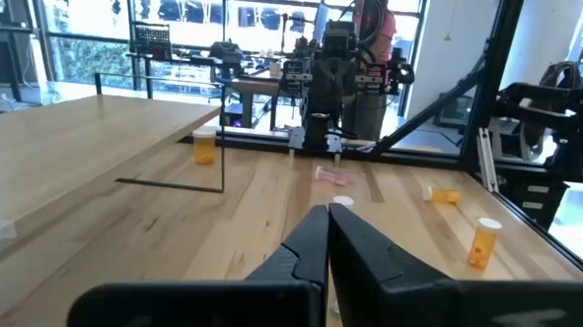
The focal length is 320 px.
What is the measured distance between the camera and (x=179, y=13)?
3661mm

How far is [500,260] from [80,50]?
4.752 meters

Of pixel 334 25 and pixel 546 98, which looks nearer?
pixel 334 25

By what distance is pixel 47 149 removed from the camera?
26.3 centimetres

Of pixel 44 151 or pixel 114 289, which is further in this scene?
pixel 44 151

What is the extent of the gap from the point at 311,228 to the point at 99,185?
0.653 ft

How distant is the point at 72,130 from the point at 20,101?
427.8 centimetres

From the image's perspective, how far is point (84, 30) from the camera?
3803 millimetres

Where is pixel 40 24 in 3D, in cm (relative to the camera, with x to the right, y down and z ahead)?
(-297.5, -165.9, 381.1)

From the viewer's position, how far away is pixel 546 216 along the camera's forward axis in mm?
747

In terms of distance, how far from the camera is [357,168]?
704mm

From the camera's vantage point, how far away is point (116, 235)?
407 mm

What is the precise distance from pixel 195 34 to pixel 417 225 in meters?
3.828

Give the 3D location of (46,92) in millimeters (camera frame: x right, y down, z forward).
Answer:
(-2916, -854, 3827)

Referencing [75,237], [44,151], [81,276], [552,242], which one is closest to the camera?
[44,151]

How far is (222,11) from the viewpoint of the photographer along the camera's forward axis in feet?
11.848

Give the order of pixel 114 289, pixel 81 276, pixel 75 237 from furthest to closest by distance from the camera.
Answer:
1. pixel 75 237
2. pixel 81 276
3. pixel 114 289

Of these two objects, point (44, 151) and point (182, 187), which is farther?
point (182, 187)

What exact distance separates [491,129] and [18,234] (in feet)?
2.718

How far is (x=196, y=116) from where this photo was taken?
1.363ft

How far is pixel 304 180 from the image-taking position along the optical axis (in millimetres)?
621

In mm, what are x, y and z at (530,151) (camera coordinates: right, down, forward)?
(1589, -82, 2075)

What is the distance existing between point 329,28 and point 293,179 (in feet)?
0.948
